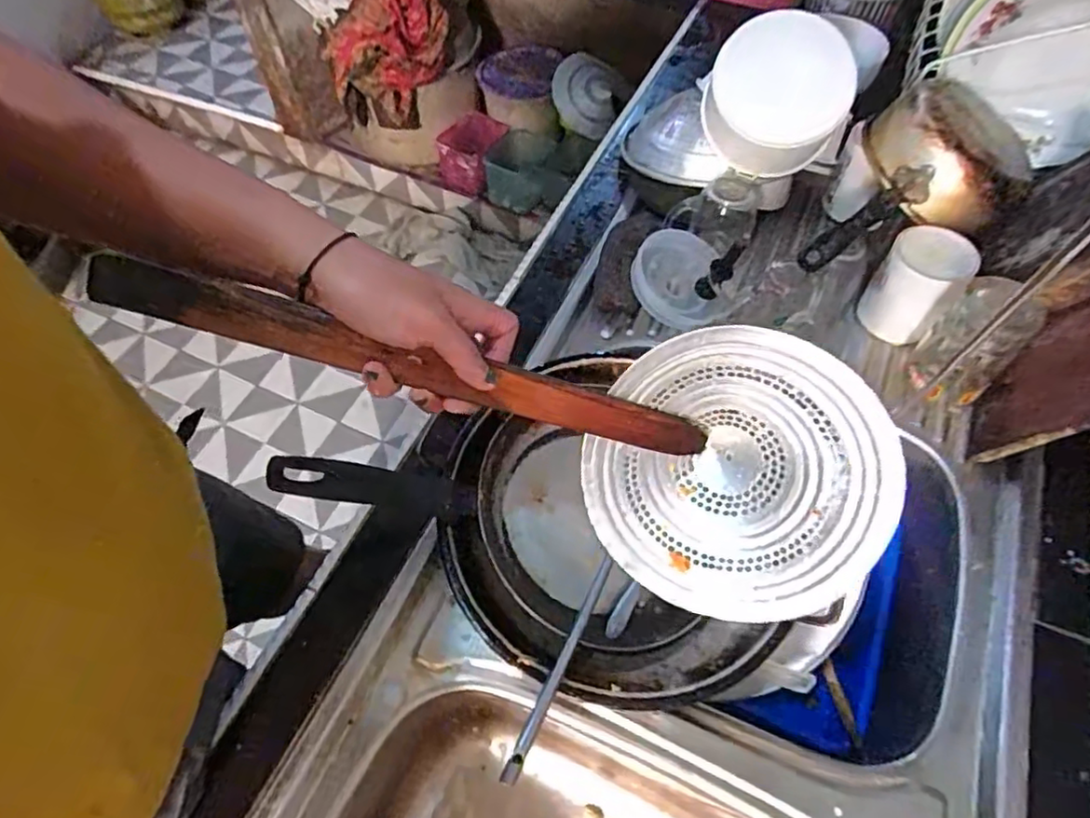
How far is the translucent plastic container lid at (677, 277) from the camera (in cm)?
69.5
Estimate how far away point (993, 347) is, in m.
0.55
